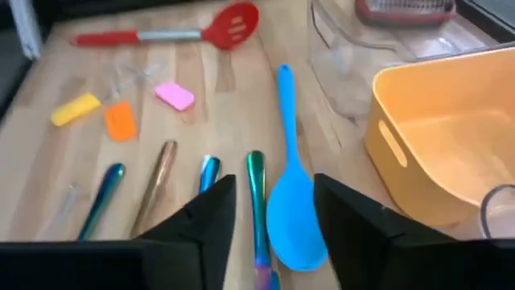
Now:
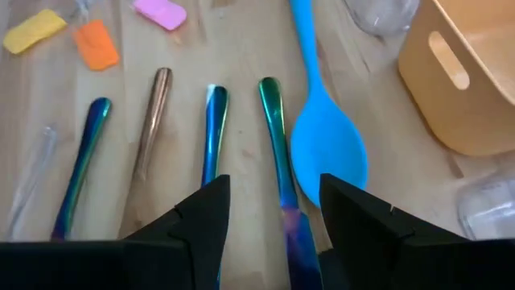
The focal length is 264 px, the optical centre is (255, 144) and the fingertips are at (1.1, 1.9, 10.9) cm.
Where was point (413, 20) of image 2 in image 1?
[367, 109]
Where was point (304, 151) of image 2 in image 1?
[278, 217]
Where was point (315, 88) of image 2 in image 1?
[292, 161]
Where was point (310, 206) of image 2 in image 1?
[281, 266]
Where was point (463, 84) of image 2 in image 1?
[404, 163]
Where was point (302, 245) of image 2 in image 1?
out of view
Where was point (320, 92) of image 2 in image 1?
[296, 165]
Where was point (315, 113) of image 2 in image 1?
[290, 183]
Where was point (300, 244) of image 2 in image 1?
out of view
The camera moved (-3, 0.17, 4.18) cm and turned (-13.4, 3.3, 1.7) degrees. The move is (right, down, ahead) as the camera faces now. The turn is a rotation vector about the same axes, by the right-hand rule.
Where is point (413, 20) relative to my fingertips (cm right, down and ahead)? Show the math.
In image 1: (367, 109)
Lens distortion: small
With the camera's turn undone = (367, 109) rotated by (13.4, -3.3, -1.7) degrees = (354, 41)
Parallax in x = 354 - 413 = -59 px
Pixels from centre = 354 - 255 = 99 px
Depth = (focal length × move right - pixels from centre × move ahead) / parallax = (264 × (-3) - 99 × 4.18) / (-59) = (-792 - 413.82) / (-59) = -1205.82 / (-59) = 20.4 cm
Right of the camera ≈ 12.3 cm
Down from the camera ≈ -9.8 cm
Offset = (right, down, depth) - fingertips = (12.3, -9.8, 20.4) - (1.1, 1.9, 10.9) = (11.2, -11.7, 9.5) cm
Would closing now pinch that exact spot? no
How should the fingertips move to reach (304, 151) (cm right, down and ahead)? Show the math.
In image 1: (278, 217)
Lens distortion: small
With the camera's turn undone = (278, 217) rotated by (13.4, -3.3, -1.7) degrees = (263, 153)
Parallax in x = 263 - 304 = -41 px
Pixels from centre = 263 - 255 = 8 px
Depth = (focal length × move right - pixels from centre × move ahead) / parallax = (264 × (-3) - 8 × 4.18) / (-41) = (-792 - 33.44) / (-41) = -825.44 / (-41) = 20.1 cm
Right of the camera = (x - centre x) × depth / focal length = (304 - 255) × 20.1 / 264 = 3.7 cm
Down from the camera = (y - centre y) × depth / focal length = (151 - 144) × 20.1 / 264 = 0.5 cm
Offset = (right, down, depth) - fingertips = (3.7, 0.5, 20.1) - (1.1, 1.9, 10.9) = (2.6, -1.4, 9.2) cm
Would closing now pinch that exact spot? no
